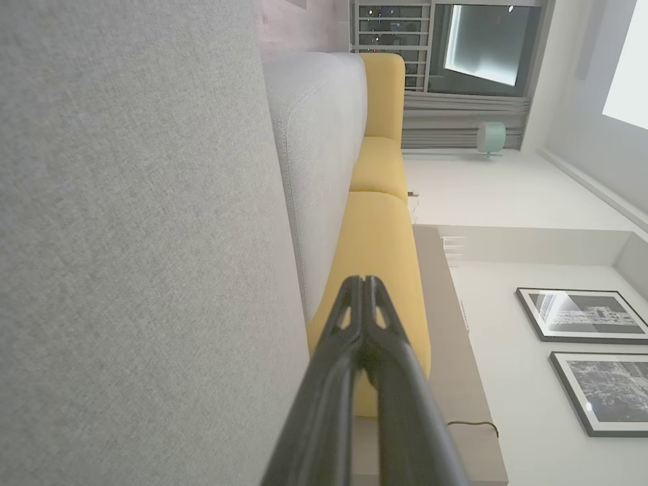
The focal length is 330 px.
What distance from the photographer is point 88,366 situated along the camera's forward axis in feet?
0.513

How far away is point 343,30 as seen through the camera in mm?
3460

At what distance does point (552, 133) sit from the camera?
11.291 ft

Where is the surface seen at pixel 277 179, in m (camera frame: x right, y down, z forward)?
(-0.058, -0.079, 0.426)

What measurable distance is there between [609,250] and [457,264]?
106.4 cm

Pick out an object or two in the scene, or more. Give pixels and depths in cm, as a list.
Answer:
- yellow cushions [377, 250]: 127.3 cm

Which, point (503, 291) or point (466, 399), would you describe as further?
point (503, 291)

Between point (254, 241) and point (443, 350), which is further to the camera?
point (443, 350)

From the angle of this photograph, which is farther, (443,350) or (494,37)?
(494,37)

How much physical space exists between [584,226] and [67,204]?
8.672 ft

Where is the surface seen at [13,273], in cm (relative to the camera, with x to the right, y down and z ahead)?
(-11.2, 1.1, 12.6)

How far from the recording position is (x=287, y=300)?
440 millimetres

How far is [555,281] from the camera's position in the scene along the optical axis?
77.28 inches

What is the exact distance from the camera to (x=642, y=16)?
2177mm

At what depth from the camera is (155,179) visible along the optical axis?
196mm

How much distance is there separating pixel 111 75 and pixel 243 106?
156 millimetres

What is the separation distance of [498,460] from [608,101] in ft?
10.161

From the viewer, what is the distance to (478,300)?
1.860 metres
